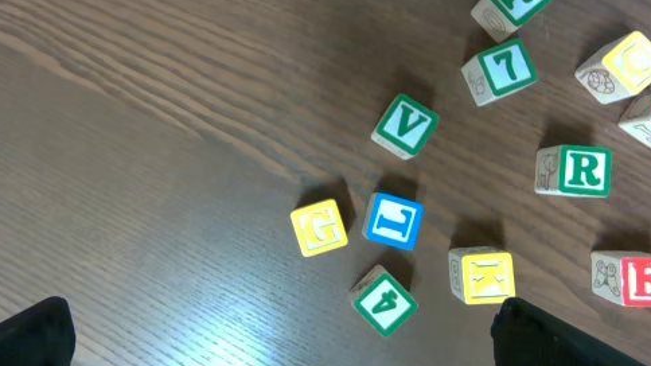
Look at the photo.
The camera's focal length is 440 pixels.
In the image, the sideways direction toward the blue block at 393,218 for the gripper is right.
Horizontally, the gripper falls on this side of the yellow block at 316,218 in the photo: left
